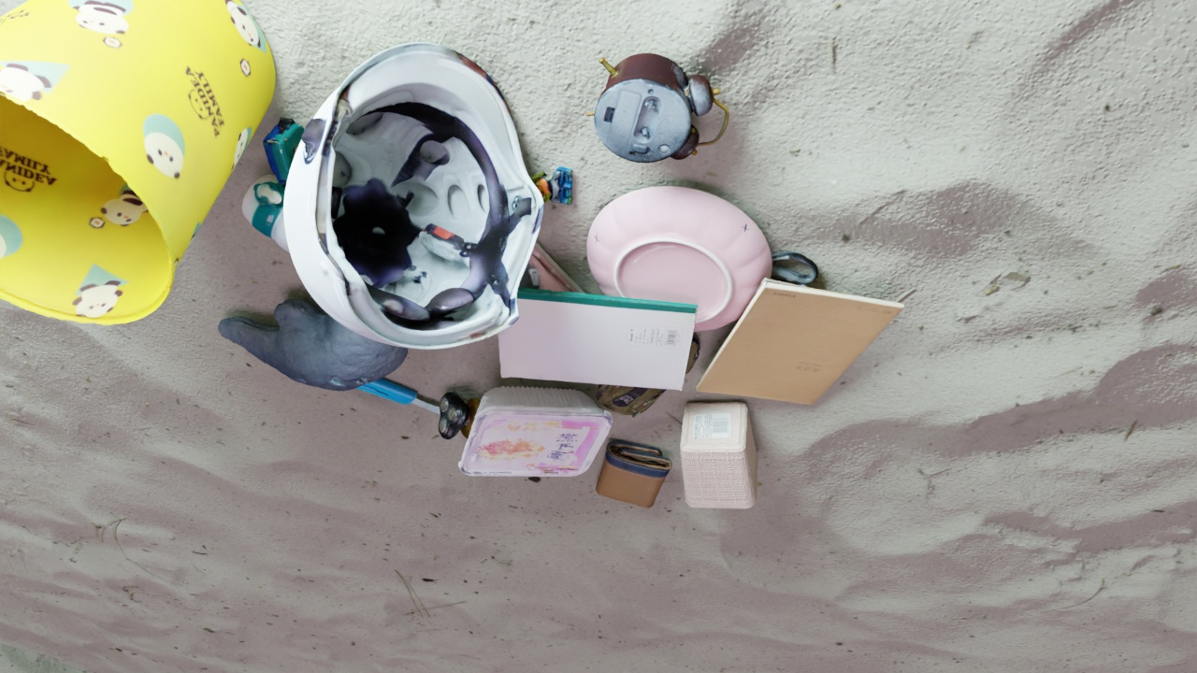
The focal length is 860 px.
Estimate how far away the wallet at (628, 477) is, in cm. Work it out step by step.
Edge pixels: (604, 454), (669, 472)
Physical size ≈ 9.2 cm
Size in the image = √((669 - 604)² + (472 - 454)²) = 67 px
Depth = focal length × physical size / size in the image = 860 × 9.2 / 67 = 118.1 cm
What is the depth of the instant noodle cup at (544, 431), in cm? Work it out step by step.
Edge pixels: (469, 431), (608, 434)
Physical size ≈ 17.3 cm
Size in the image = √((608 - 469)² + (434 - 431)²) = 139 px
Depth = focal length × physical size / size in the image = 860 × 17.3 / 139 = 107.0 cm
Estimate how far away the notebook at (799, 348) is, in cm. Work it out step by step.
Edge pixels: (697, 390), (902, 304)
Physical size ≈ 24.0 cm
Size in the image = √((902 - 697)² + (390 - 304)²) = 222 px
Depth = focal length × physical size / size in the image = 860 × 24.0 / 222 = 93.0 cm
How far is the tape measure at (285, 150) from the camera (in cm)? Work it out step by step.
Edge pixels: (292, 119), (272, 173)
Physical size ≈ 5.6 cm
Size in the image = √((292 - 272)² + (173 - 119)²) = 58 px
Depth = focal length × physical size / size in the image = 860 × 5.6 / 58 = 83.0 cm
